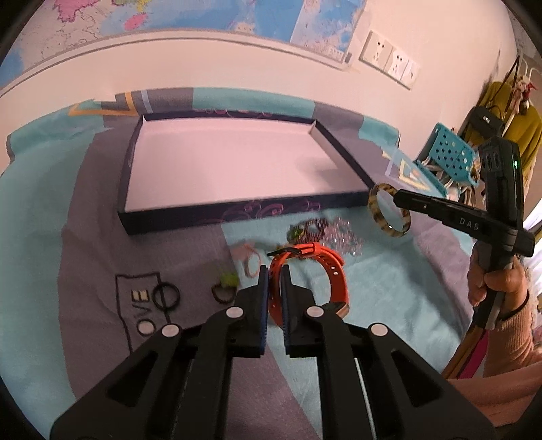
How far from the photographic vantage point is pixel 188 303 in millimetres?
137

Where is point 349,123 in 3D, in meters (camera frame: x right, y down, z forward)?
(0.196, -0.245, 0.469)

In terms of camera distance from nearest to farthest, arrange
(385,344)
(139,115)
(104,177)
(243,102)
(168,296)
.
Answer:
(385,344)
(168,296)
(104,177)
(139,115)
(243,102)

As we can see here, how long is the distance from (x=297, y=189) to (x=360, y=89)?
38.5cm

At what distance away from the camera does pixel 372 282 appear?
19.4cm

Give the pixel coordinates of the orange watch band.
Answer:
(334, 270)

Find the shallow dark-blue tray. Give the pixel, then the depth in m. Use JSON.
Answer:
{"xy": [216, 216], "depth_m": 0.179}

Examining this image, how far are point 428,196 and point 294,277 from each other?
0.556ft

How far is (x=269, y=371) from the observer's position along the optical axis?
120 mm

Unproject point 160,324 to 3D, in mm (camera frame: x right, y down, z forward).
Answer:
(-80, 75, 118)

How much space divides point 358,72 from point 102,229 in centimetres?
55.7

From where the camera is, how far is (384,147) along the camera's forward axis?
47.3 cm

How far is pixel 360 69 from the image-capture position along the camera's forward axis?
367mm

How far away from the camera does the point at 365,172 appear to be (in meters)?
0.274

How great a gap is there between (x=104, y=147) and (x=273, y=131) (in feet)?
0.890

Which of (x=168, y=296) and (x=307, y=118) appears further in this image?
(x=307, y=118)

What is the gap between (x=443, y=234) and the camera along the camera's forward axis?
0.299 metres

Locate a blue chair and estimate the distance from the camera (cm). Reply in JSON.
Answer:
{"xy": [446, 158], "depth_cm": 63.2}

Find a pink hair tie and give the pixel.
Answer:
(249, 259)

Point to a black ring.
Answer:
[166,295]

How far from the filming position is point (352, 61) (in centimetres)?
34.7

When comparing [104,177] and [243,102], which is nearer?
[104,177]

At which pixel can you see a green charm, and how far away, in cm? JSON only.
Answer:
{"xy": [225, 283], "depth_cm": 15.0}
